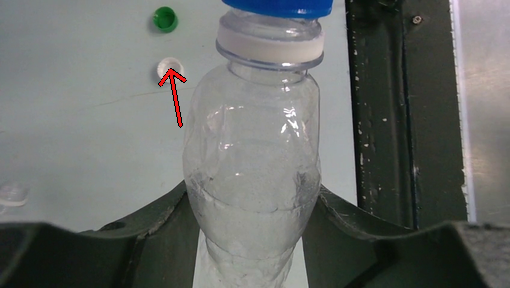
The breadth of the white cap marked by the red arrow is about 3.5 centimetres.
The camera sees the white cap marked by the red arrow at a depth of 33.1 centimetres.
